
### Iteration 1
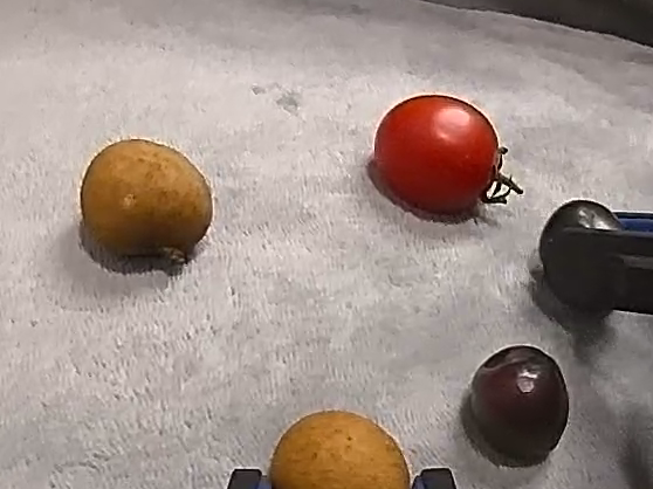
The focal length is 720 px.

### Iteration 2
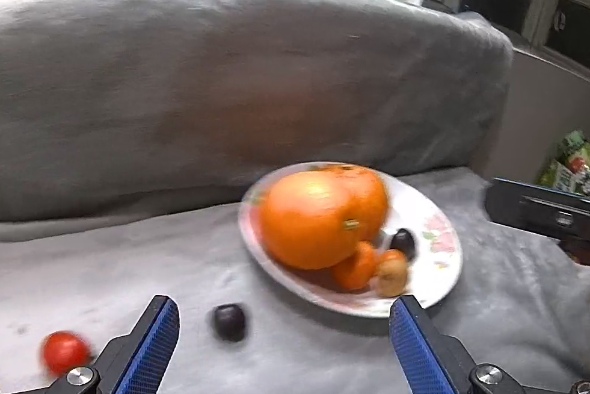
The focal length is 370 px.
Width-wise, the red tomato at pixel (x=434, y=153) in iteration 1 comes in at 3.6 centimetres.
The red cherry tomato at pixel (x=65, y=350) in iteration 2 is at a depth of 16.8 centimetres.
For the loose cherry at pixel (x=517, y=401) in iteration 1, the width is 2.2 centimetres.
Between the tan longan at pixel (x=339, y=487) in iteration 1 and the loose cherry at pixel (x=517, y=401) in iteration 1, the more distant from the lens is the loose cherry.
